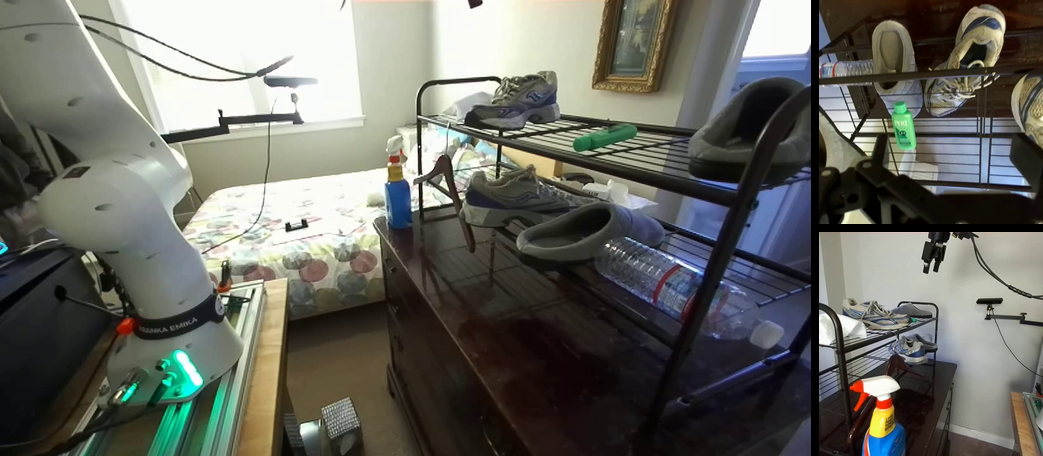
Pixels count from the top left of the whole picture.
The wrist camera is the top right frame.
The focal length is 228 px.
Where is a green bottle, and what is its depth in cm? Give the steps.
Location: (905, 130)
Endpoints: (893, 128), (913, 123)
Span in the image = √((913 − 893)² + (128 − 123)²) = 21 px
True span ≈ 3.9 cm
Depth = focal length × true span ÷ span in the image = 228 × 3.9 ÷ 21 = 42.3 cm
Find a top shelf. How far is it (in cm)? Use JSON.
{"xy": [944, 73], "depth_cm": 36.7}
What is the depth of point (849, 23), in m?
0.672
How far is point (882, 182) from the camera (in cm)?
9.6
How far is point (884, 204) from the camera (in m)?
0.096
